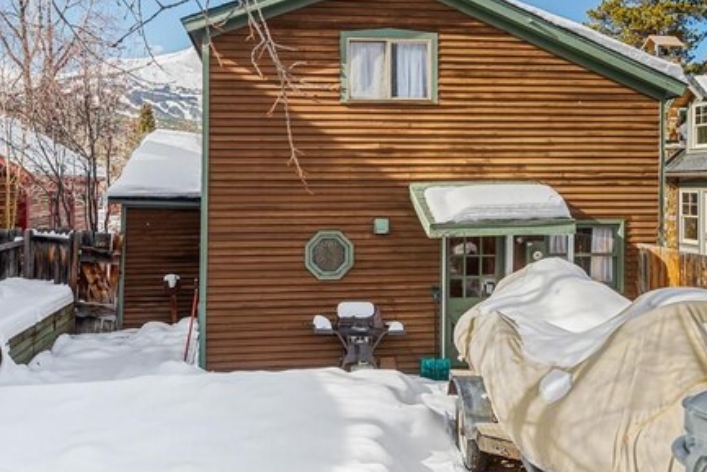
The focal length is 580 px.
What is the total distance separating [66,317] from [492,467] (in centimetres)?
915

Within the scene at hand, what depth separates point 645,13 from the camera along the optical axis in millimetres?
29704

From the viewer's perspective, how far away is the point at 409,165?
32.3ft

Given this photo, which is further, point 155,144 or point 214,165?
point 155,144

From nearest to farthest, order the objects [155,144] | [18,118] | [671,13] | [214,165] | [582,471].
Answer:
[582,471] < [214,165] < [155,144] < [18,118] < [671,13]

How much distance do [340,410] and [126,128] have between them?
26.6m

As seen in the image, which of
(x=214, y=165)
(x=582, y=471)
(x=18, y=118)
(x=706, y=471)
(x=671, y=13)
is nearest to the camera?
(x=706, y=471)

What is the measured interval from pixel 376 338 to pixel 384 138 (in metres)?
3.31

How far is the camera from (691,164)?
2068 centimetres

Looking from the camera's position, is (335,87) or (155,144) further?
(155,144)

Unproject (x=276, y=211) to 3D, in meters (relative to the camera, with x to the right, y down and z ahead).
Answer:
(-1.26, -0.41, 9.57)

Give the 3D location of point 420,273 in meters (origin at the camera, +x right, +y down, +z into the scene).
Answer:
(1.13, 0.62, 9.94)

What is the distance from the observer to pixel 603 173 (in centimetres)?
1033

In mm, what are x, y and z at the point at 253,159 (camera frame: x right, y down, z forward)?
(-1624, -1257, 9431)

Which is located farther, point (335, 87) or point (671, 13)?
point (671, 13)

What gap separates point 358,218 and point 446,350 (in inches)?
104

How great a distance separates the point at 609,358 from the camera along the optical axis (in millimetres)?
3669

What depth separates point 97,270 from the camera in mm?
12260

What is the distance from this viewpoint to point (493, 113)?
395 inches

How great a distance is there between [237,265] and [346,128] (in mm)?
2895

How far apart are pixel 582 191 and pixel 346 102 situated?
14.6ft

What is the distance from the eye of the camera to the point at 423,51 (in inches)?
387

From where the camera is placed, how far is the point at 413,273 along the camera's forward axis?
32.6 ft
